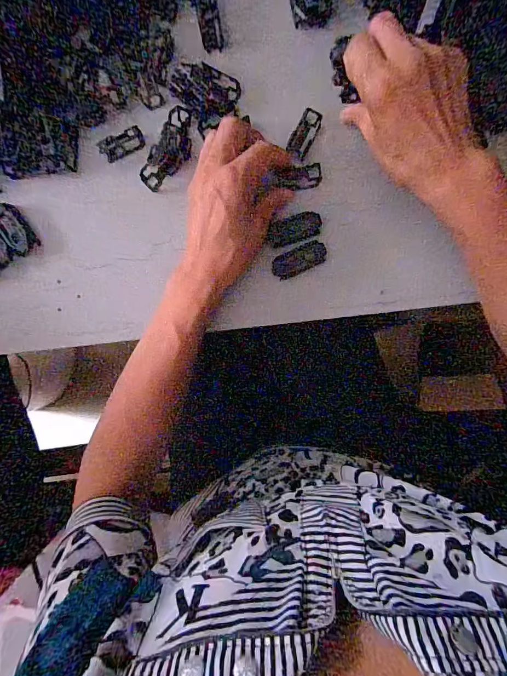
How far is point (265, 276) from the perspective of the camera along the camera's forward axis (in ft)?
1.055

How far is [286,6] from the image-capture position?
310 mm

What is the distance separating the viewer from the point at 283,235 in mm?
316

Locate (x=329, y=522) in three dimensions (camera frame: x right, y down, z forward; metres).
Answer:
(0.053, 0.128, 0.244)

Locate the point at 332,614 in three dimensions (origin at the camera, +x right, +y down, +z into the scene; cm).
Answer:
(4.4, 15.5, 19.8)

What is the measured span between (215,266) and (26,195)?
0.663 feet

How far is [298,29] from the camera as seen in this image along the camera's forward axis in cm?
31.2

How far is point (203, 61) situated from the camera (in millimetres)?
311

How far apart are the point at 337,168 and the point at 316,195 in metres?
0.030

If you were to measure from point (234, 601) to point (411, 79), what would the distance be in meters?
0.346

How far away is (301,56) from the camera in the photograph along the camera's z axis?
31.5 centimetres

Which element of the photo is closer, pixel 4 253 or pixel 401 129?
pixel 401 129

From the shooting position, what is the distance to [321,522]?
246 mm

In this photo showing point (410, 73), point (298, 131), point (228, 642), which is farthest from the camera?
point (298, 131)

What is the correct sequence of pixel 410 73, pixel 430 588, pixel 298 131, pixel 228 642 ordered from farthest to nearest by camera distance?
1. pixel 298 131
2. pixel 410 73
3. pixel 430 588
4. pixel 228 642

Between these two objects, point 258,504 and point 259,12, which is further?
point 259,12

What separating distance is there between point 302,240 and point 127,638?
309mm

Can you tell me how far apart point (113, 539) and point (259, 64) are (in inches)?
16.23

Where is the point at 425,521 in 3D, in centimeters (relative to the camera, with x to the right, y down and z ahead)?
(11.3, 12.0, 23.1)

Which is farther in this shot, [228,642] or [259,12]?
[259,12]

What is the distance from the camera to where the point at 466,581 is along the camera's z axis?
19.9cm

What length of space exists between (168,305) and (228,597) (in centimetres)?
20.7

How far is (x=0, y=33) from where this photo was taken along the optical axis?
11.06 inches
